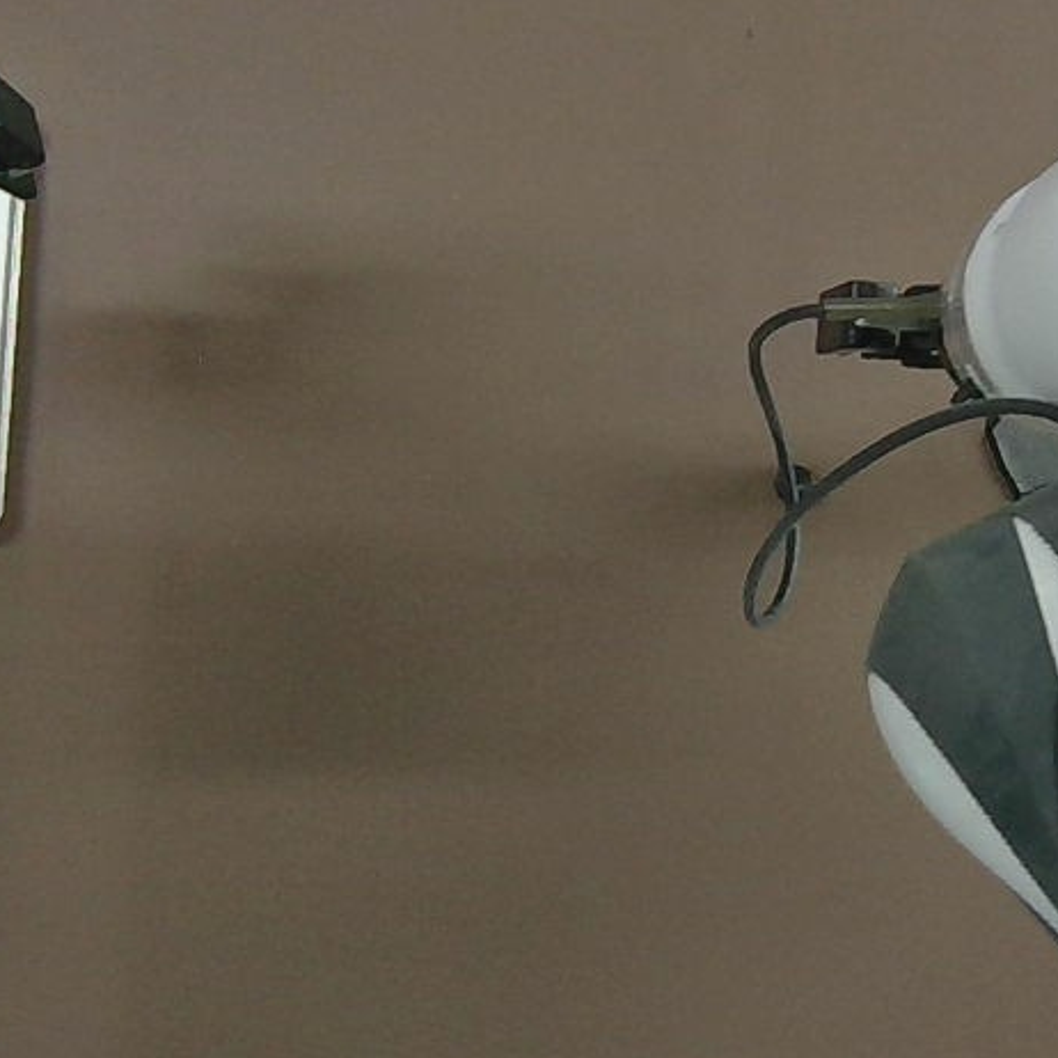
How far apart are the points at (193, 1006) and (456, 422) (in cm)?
33.5
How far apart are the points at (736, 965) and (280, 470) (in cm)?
36.2
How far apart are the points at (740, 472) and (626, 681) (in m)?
0.129
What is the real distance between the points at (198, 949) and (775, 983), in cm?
30.6
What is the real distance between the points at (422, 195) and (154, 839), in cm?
37.7
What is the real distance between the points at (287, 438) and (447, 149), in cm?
18.4
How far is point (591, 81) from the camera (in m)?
0.895
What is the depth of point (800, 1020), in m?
0.828
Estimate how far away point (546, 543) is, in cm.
86.1
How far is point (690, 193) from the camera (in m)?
0.887
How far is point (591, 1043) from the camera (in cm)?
82.6
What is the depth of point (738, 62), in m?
0.902
